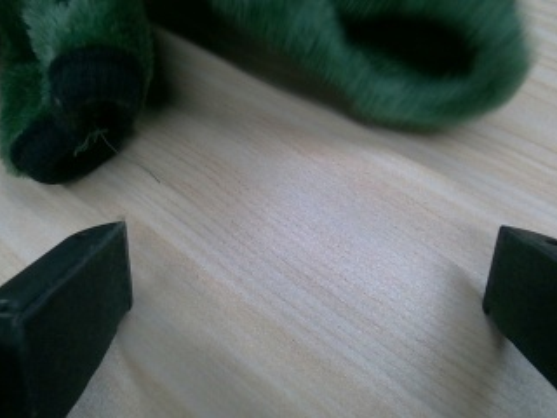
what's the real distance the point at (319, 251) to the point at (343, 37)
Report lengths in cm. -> Approximately 6.2 centimetres
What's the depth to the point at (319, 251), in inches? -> Approximately 4.2 inches
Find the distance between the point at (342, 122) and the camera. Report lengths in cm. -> Approximately 12.6 centimetres
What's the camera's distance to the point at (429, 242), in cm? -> Approximately 10.7 centimetres
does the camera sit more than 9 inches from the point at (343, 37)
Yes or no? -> No
